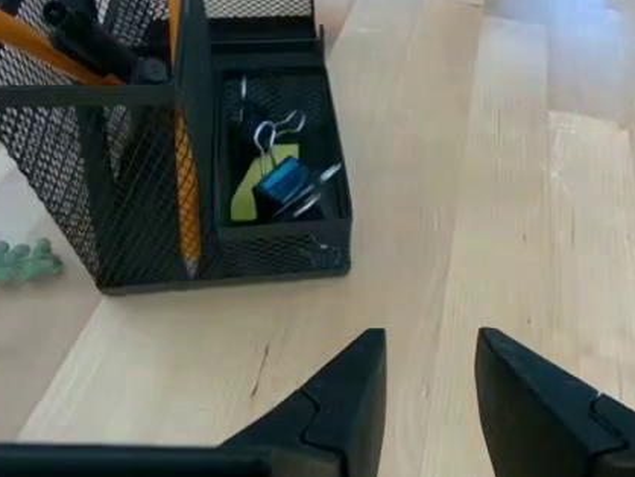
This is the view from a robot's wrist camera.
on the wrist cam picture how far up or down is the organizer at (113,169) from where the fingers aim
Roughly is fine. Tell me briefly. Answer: Nudge it 31 millimetres up.
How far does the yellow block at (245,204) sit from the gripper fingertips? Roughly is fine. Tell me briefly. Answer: Something like 125 millimetres.
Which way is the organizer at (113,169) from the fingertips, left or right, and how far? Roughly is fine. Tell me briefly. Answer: About 93 millimetres to the left, I think.
